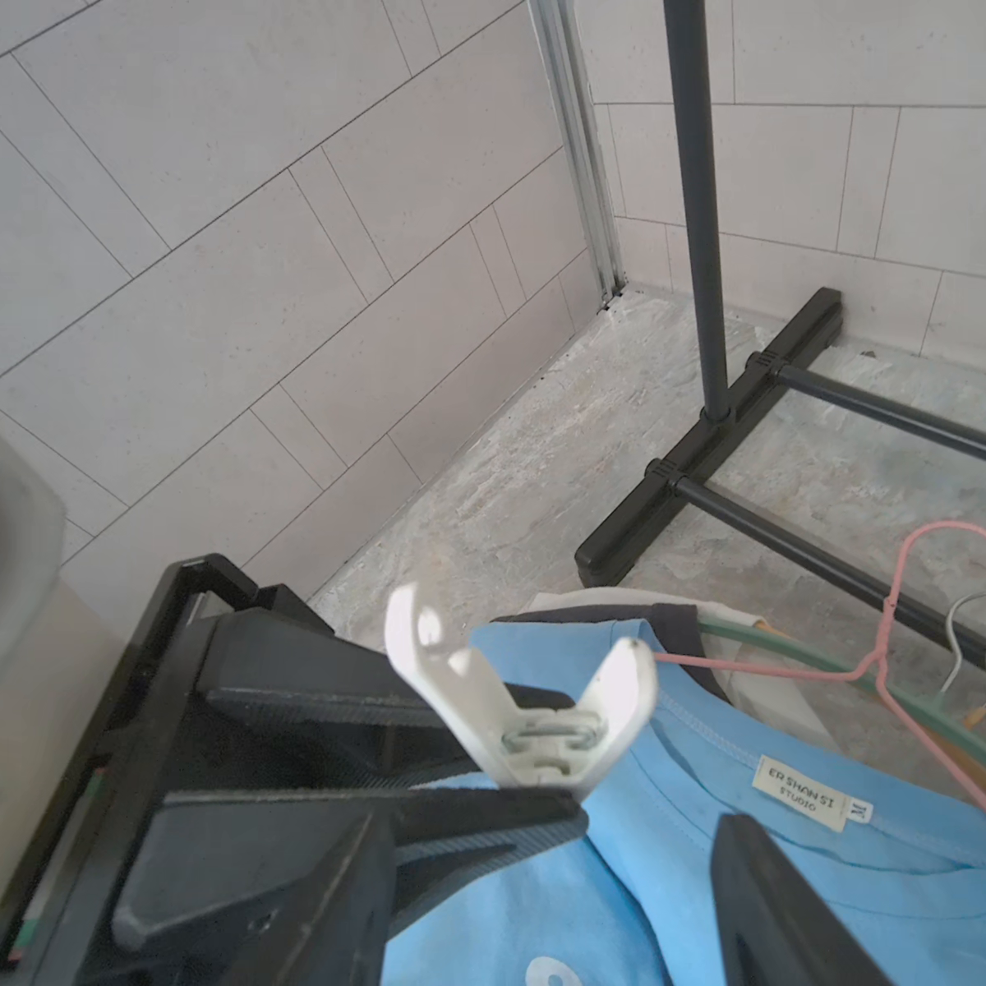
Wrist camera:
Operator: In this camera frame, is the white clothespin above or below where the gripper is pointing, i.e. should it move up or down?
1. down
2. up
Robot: 2
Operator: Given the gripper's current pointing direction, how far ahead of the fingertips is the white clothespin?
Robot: 1.0 cm
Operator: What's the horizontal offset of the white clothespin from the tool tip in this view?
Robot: left: 0.9 cm
